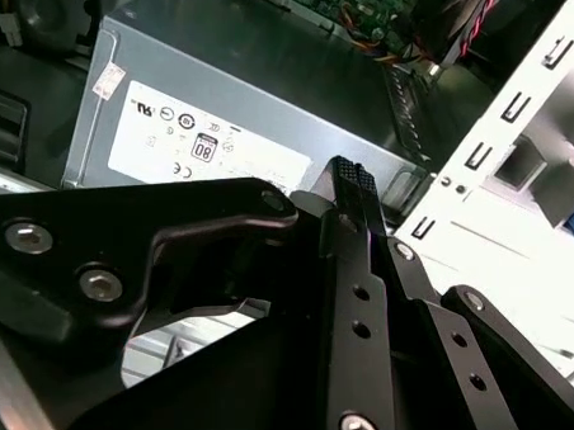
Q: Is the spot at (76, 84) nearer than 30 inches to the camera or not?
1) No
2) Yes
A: 2
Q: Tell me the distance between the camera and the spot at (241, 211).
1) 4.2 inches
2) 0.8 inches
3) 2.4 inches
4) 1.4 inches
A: 1
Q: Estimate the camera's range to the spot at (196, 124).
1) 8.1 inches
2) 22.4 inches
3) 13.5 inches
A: 1
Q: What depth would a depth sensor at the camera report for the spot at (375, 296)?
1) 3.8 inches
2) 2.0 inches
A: 1
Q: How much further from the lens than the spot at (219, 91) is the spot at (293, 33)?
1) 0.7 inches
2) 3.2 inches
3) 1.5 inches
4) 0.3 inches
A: 2
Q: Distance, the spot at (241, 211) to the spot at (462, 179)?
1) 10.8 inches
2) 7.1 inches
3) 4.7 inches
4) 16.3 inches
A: 3
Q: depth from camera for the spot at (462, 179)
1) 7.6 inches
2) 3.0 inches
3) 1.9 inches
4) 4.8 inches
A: 1
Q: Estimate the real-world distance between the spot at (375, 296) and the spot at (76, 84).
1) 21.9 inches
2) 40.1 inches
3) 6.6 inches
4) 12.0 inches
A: 4
